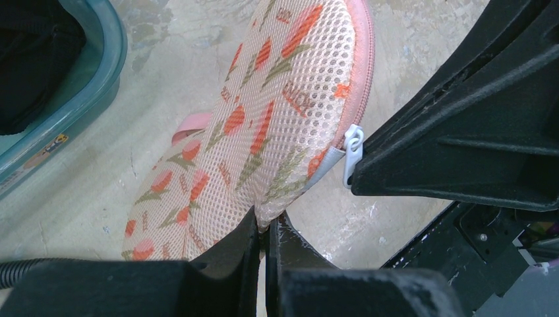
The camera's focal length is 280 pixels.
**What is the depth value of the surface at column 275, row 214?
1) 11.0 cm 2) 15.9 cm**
1)

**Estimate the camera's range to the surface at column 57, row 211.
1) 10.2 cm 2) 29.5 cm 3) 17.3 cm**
2)

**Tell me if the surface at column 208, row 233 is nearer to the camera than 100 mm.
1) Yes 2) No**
2)

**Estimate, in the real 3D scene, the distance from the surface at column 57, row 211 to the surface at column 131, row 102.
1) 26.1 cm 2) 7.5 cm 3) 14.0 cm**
3)

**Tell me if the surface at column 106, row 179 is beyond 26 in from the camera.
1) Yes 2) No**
2)

